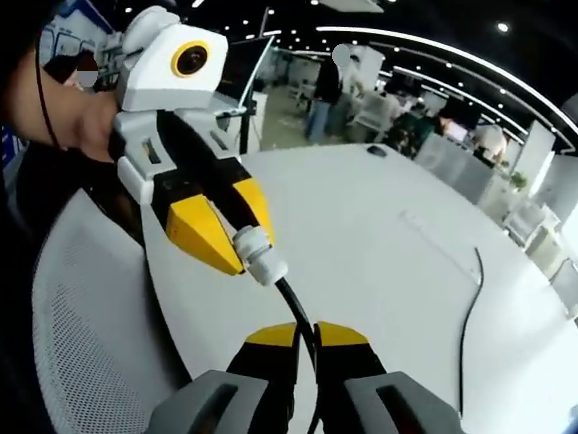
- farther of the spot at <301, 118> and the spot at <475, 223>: the spot at <301, 118>
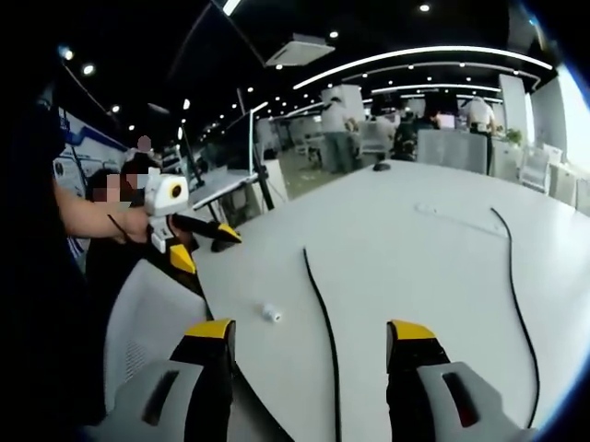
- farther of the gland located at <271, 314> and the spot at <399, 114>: the spot at <399, 114>
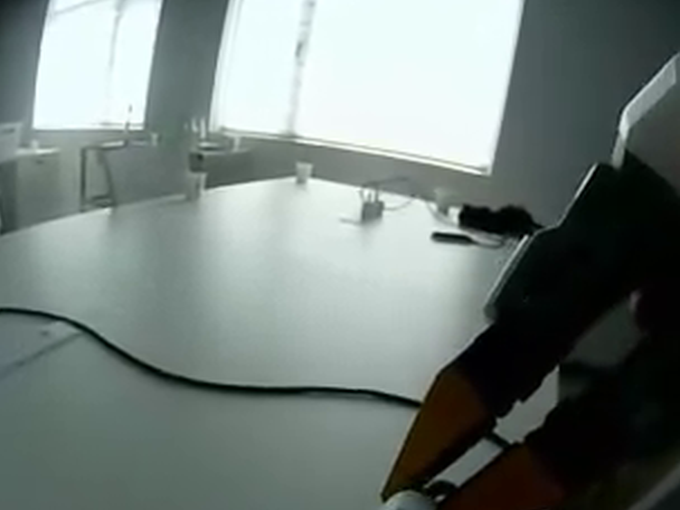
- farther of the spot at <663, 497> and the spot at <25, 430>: the spot at <25, 430>
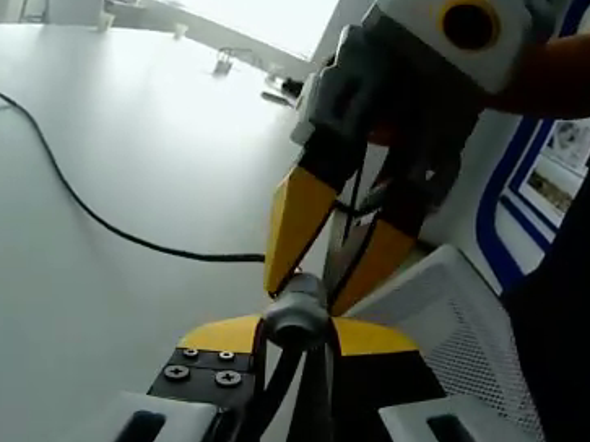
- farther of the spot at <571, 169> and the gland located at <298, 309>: the spot at <571, 169>
